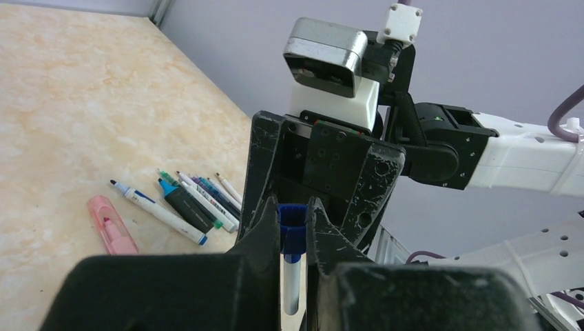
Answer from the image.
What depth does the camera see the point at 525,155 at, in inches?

10.1 in.

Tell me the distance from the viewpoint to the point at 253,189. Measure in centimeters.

19.8 cm.

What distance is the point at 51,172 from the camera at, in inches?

13.2 in.

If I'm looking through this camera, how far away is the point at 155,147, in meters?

0.456 m.

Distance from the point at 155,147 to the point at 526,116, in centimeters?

65.7 cm.

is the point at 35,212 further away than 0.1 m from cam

Yes.

